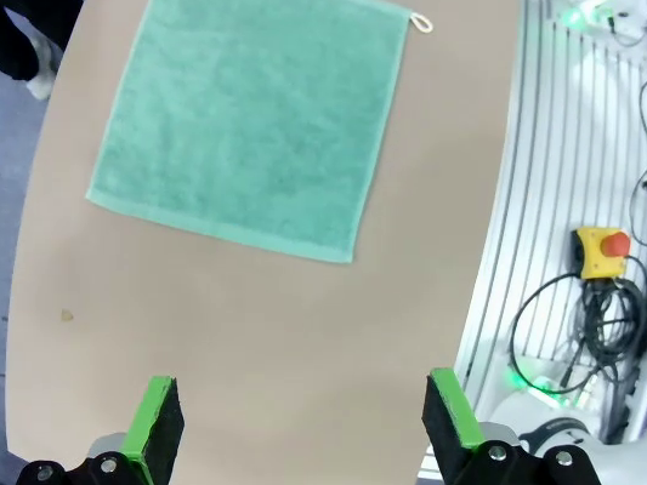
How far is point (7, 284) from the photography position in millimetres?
1379

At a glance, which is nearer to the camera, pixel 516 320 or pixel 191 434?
pixel 191 434

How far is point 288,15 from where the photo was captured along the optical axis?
1.659 feet

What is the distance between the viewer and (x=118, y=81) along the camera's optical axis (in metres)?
0.50

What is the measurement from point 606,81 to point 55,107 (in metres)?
0.91

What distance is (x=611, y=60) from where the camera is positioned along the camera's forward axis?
66.0cm

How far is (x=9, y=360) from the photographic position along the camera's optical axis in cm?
50.3

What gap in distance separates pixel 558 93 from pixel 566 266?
295 millimetres

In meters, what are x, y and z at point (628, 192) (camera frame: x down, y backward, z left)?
(-0.097, -0.664, -0.554)

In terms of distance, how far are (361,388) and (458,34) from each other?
0.47 meters

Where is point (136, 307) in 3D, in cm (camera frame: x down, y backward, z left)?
(7.9, -50.6, 23.0)

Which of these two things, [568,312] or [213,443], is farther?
[568,312]

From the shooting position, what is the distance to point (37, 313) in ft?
1.65

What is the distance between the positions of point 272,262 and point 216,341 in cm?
11.7

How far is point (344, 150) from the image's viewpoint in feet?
1.67

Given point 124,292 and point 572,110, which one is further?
point 572,110

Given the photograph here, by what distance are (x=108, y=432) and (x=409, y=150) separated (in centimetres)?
53.5

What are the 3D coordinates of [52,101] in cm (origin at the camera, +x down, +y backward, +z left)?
(-19.8, -50.1, 36.6)

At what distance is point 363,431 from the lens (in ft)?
1.69

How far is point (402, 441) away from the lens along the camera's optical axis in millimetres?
515

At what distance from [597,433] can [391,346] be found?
41.9 cm
